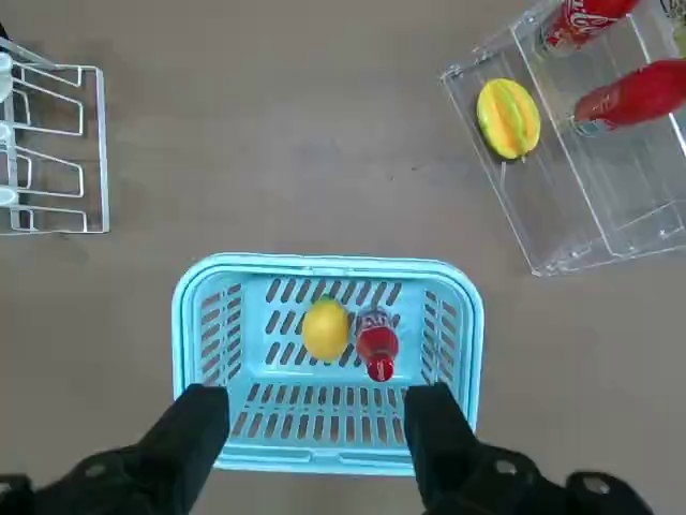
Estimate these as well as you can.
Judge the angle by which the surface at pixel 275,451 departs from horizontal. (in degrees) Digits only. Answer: 74
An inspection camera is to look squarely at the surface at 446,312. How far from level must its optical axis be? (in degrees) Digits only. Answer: 6
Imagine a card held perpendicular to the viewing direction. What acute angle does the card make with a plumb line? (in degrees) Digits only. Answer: 84
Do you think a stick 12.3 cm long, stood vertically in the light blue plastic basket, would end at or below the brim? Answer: yes
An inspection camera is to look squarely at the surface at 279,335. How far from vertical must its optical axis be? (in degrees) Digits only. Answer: 1
